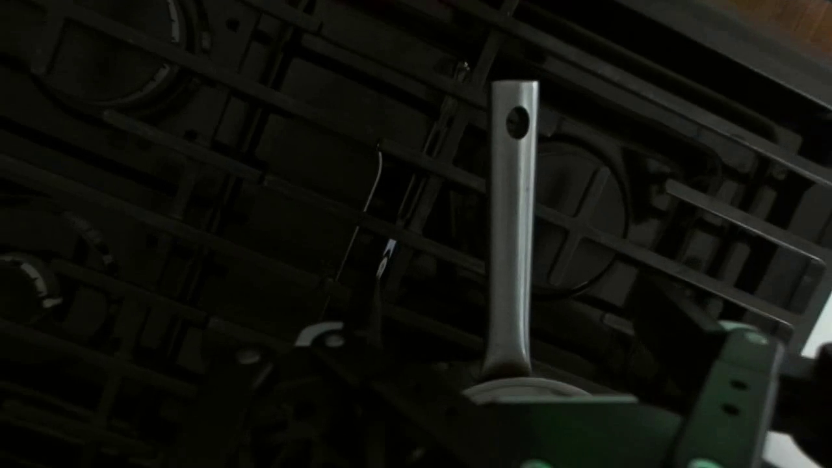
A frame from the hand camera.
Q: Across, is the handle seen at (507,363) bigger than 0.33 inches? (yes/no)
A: Yes.
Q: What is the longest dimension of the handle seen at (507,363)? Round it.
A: About 15 centimeters.
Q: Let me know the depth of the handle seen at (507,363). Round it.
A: About 25 centimeters.
